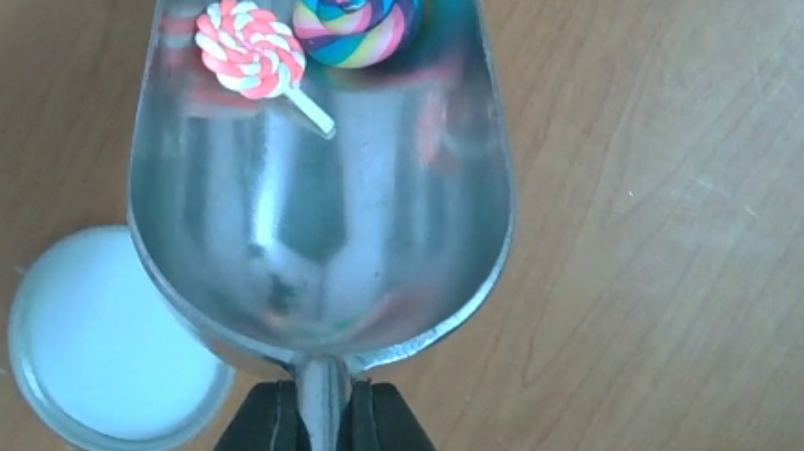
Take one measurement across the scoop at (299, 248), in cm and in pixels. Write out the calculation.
Real size ≈ 5.3 cm
Edges: (138, 248), (507, 248)
Size in the image = 507 - 138 = 369 px
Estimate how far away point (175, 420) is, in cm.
27.2
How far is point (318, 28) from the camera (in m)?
0.13
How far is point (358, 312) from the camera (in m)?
0.11
